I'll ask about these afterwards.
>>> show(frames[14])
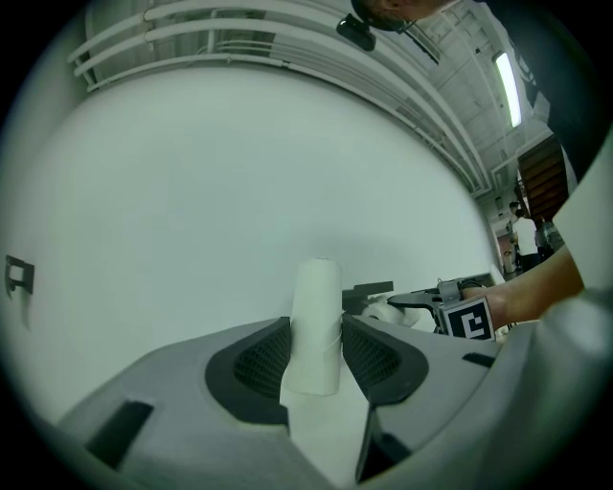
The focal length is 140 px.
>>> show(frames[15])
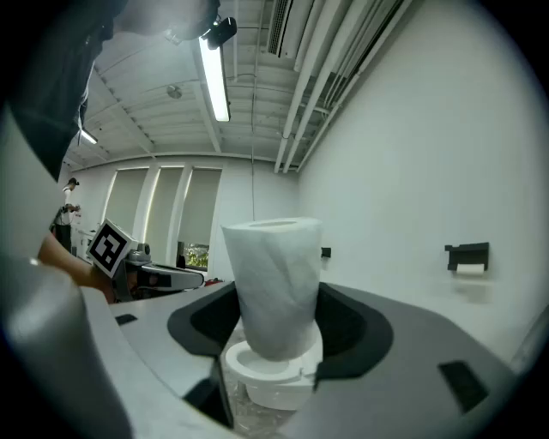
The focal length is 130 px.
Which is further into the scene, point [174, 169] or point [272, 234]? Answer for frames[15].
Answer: Point [174, 169], by depth.
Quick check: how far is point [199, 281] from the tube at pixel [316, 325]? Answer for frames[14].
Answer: Straight line: 242 millimetres.
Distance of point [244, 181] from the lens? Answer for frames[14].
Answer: About 314 millimetres from the camera.
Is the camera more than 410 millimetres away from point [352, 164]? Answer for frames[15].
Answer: yep
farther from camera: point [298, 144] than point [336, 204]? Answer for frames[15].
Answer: yep
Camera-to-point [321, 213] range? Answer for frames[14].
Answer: Looks like 358 millimetres.
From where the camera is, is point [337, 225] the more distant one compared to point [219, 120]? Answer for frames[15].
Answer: nope
